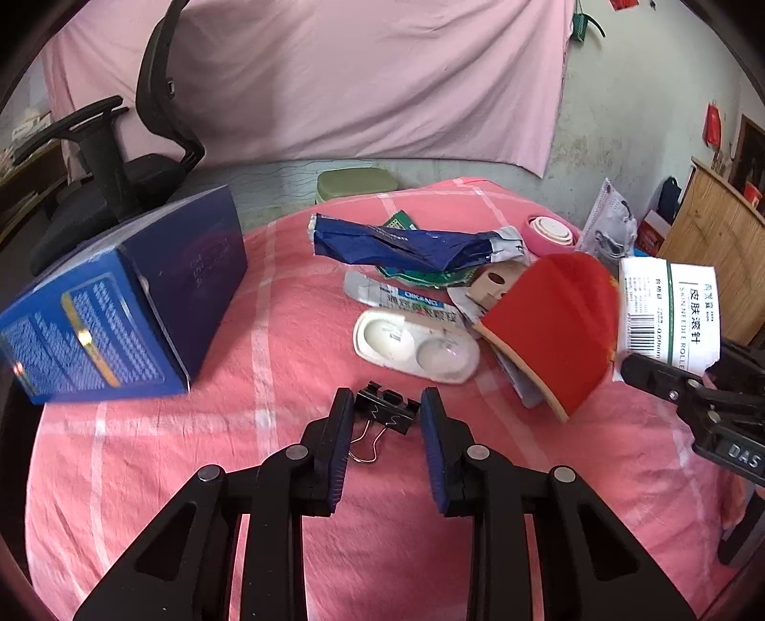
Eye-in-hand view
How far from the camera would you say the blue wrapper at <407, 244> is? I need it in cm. 16.9 cm.
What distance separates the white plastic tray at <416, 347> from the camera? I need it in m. 0.127 m.
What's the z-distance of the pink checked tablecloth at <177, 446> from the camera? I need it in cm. 9.5 cm.
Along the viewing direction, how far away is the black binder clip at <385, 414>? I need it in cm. 11.0 cm.
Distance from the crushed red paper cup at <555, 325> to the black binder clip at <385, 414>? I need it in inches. 3.3 in.
